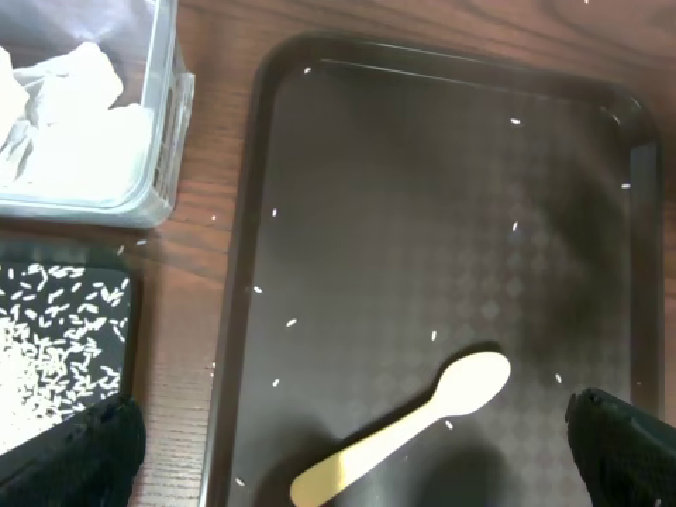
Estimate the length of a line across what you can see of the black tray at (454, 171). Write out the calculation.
Real span ≈ 30.5 cm
Edges: (229, 265), (660, 317)
Span in pixels = √((660 - 229)² + (317 - 265)²) = 434 px
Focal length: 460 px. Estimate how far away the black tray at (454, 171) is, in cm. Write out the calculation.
Distance from the camera = focal length × real span / span in pixels = 460 × 30.5 / 434 = 32.3 cm
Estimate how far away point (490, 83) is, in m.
0.339
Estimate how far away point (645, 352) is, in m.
0.324
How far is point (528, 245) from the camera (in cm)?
32.8
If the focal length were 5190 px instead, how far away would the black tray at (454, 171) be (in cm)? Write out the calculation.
Distance from the camera = focal length × real span / span in pixels = 5190 × 30.5 / 434 = 364.7 cm
